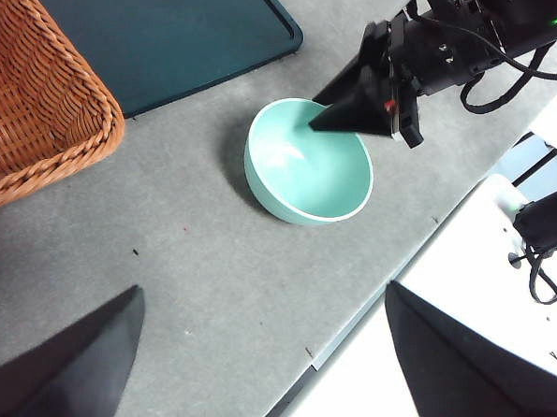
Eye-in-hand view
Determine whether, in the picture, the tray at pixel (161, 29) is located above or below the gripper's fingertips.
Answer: Above.
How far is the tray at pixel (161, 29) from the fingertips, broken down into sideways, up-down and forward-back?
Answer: Left: 10.6 centimeters, up: 7.5 centimeters, forward: 35.5 centimeters.
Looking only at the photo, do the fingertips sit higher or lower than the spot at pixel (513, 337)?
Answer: Higher.
